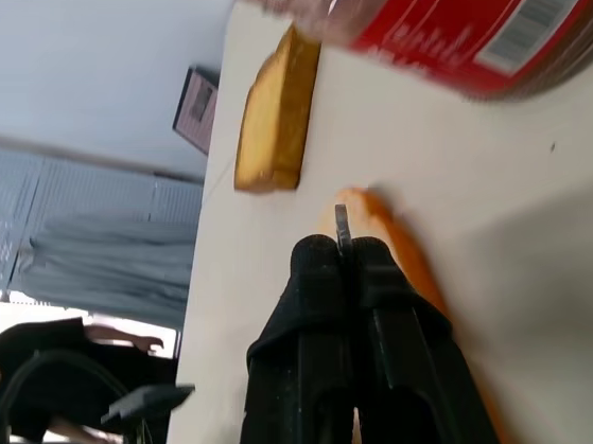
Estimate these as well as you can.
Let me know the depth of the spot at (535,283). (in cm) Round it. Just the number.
10

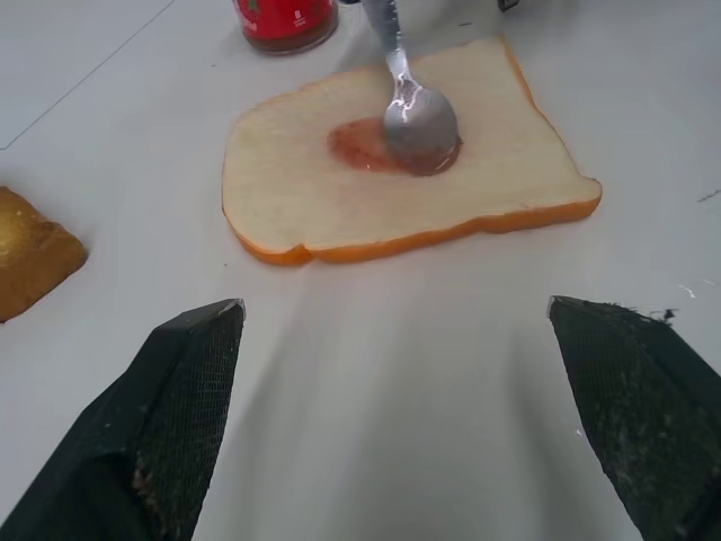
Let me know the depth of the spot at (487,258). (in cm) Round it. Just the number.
15

